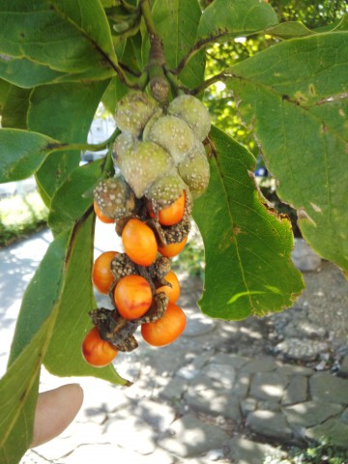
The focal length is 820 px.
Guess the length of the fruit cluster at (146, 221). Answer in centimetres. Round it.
8 cm
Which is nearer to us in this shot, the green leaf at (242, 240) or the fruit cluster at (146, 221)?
The fruit cluster
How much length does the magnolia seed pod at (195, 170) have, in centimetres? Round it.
2 cm
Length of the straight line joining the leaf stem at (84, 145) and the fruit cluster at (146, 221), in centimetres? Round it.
5 cm
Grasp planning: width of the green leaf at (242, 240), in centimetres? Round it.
4 cm
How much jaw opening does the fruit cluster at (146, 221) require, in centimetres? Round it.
3 cm
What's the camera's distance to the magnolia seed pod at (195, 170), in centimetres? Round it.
26 cm
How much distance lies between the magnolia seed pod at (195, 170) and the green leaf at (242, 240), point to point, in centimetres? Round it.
8 cm
